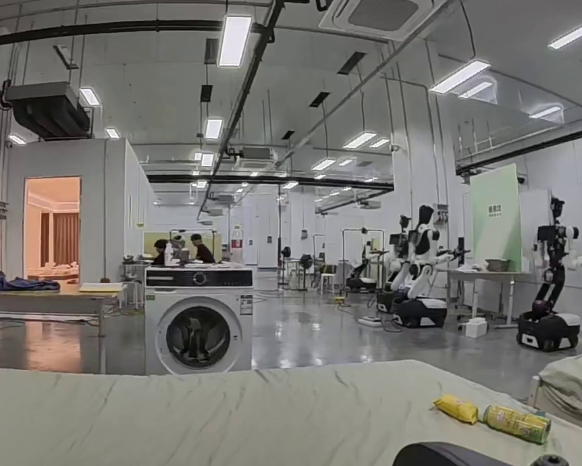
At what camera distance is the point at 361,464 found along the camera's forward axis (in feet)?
1.938

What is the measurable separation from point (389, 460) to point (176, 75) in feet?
29.799

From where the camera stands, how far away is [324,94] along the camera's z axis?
9.819m

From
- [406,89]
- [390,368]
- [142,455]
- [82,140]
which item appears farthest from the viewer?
[406,89]

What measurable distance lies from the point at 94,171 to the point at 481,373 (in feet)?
21.680

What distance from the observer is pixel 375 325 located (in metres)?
5.127

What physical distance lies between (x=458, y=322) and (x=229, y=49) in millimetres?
4737

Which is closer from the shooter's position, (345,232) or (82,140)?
(82,140)

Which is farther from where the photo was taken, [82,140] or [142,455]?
[82,140]

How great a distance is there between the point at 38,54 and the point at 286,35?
515.4cm

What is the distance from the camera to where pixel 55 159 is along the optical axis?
607.9cm

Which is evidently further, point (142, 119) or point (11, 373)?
point (142, 119)

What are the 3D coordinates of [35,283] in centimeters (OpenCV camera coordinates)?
(-130.8, 25.7, 166.1)

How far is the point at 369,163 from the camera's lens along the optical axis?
9391 mm

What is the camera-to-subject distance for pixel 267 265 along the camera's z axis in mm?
8263

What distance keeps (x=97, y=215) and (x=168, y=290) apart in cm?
521.5

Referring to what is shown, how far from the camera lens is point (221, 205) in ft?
27.479

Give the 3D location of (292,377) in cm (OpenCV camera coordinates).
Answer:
(1.7, 41.2, 106.3)

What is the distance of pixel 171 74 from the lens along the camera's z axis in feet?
26.801

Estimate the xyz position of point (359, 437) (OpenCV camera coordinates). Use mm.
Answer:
(156, 394, 693)

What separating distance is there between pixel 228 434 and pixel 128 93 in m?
9.531

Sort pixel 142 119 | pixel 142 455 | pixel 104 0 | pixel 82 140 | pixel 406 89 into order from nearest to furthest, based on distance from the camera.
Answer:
pixel 142 455 → pixel 104 0 → pixel 82 140 → pixel 406 89 → pixel 142 119

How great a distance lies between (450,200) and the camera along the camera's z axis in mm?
7398
